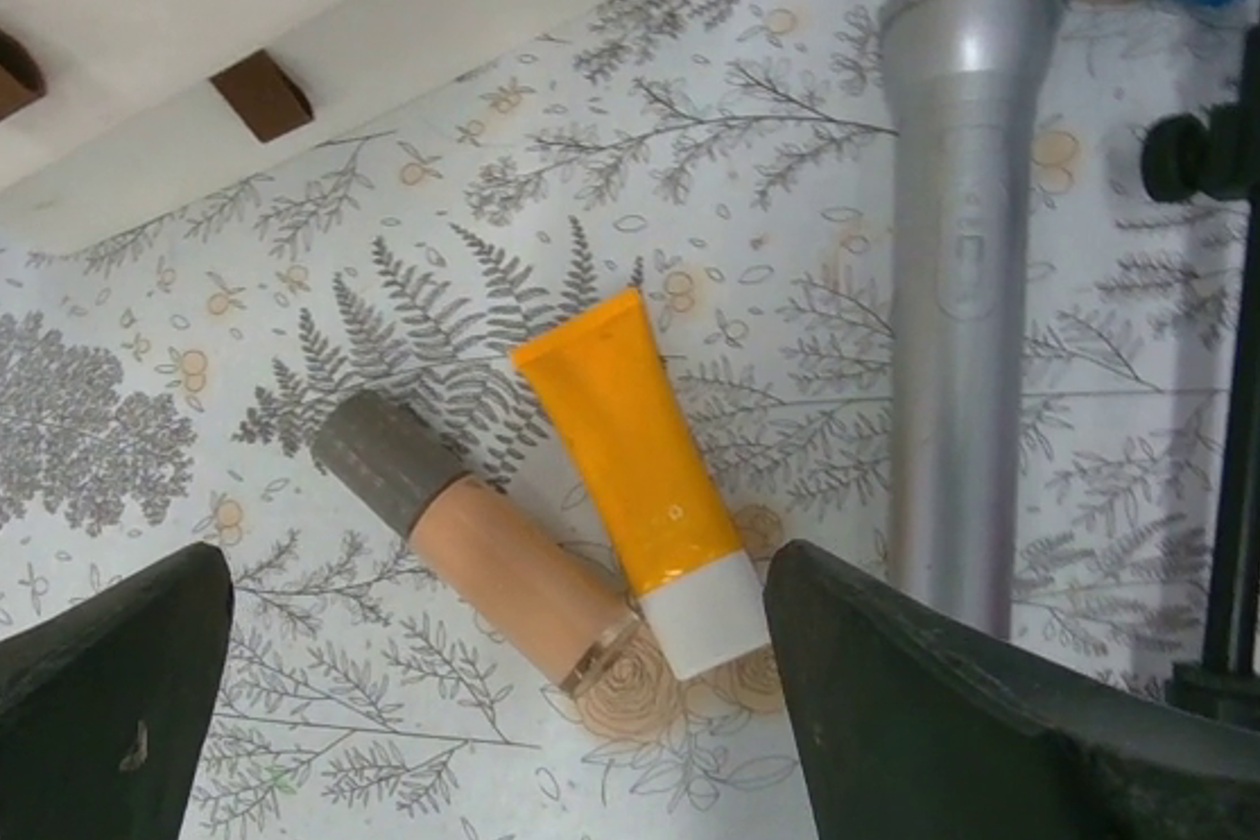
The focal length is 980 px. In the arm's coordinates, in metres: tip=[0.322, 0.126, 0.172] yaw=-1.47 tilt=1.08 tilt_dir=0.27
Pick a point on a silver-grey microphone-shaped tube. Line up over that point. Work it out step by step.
Silver-grey microphone-shaped tube: at (976, 5)
Going straight down, the gripper lands at: (653, 589)
Error right in the picture ≈ 0.096 m
Error up in the picture ≈ 0.151 m
Picture right, in the arm's axes = (cos(yaw), sin(yaw)) = (cos(-1.47), sin(-1.47)) = (0.101, -0.995)
Picture up, in the arm's axes = (-sin(yaw), cos(yaw)) = (0.995, 0.101)
Move = error right × picture right + error up × picture up = 0.096 × (0.101, -0.995) + 0.151 × (0.995, 0.101) = (0.160, -0.080) m
Target = tip + move = (0.322, 0.126) + (0.160, -0.080) = (0.482, 0.046) m
Distance to move = √(0.160² + (-0.080)²) = 0.179 m
Lined up already (within 0.02 m)? 0.179 ≥ 0.02, so no
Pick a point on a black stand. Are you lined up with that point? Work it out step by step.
Black stand: at (1249, 152)
Going straight down, the gripper lands at: (653, 589)
Error right in the picture ≈ 0.150 m
Error up in the picture ≈ 0.097 m
Picture right, in the arm's axes = (cos(yaw), sin(yaw)) = (cos(-1.47), sin(-1.47)) = (0.101, -0.995)
Picture up, in the arm's axes = (-sin(yaw), cos(yaw)) = (0.995, 0.101)
Move = error right × picture right + error up × picture up = 0.150 × (0.101, -0.995) + 0.097 × (0.995, 0.101) = (0.112, -0.139) m
Target = tip + move = (0.322, 0.126) + (0.112, -0.139) = (0.434, -0.013) m
Distance to move = √(0.112² + (-0.139)²) = 0.179 m
Lined up (within 0.02 m)? 0.179 ≥ 0.02, so no
